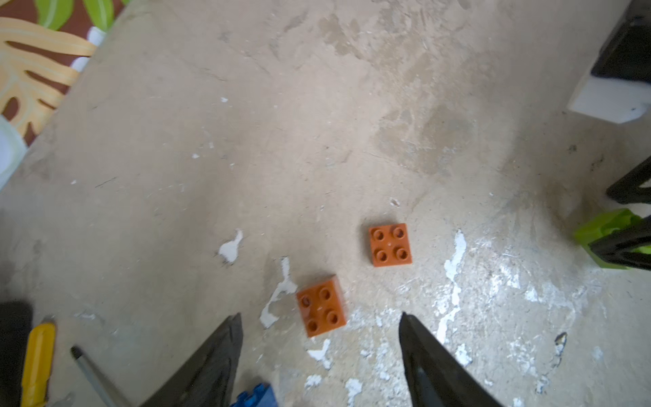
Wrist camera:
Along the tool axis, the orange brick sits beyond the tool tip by 5.7 centimeters.
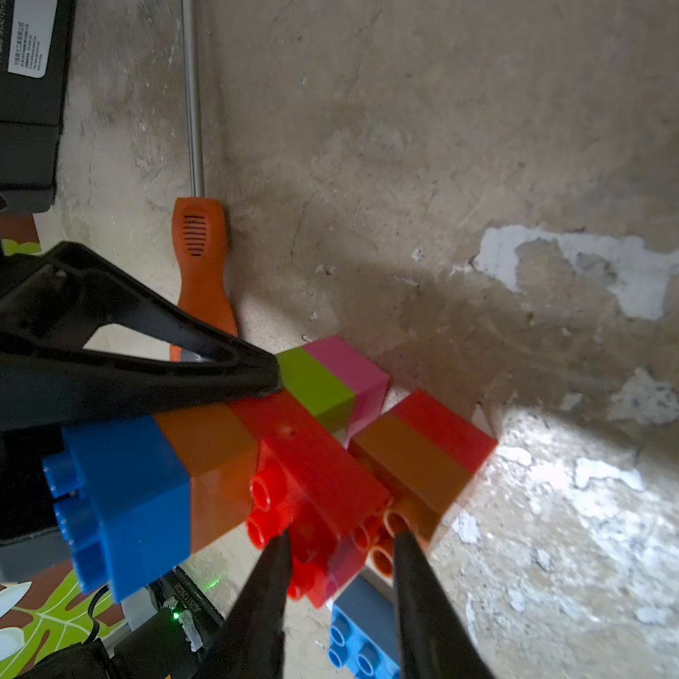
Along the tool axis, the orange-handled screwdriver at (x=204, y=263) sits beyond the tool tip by 11.4 centimeters.
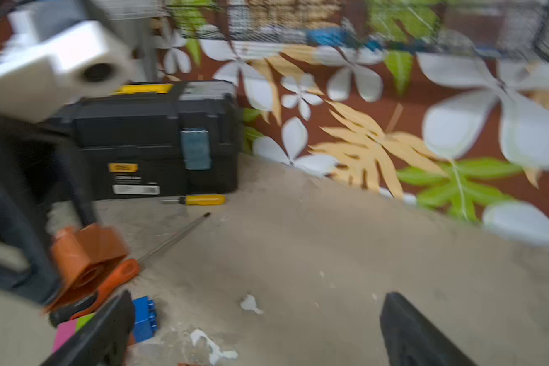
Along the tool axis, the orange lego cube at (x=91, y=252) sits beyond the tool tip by 3.8 centimeters.
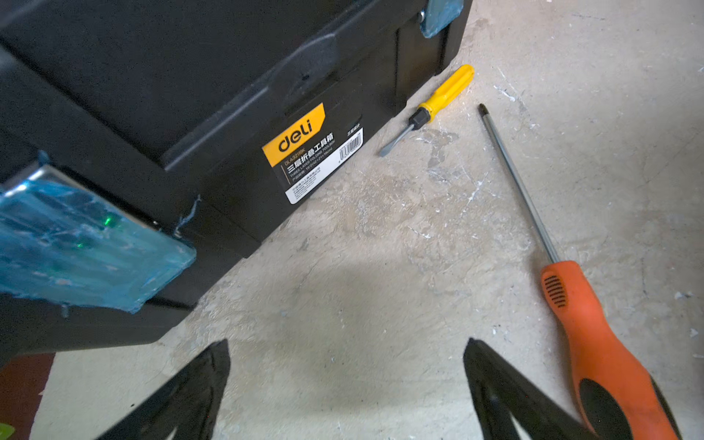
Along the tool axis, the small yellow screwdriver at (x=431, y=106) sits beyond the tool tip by 18.2 centimeters.
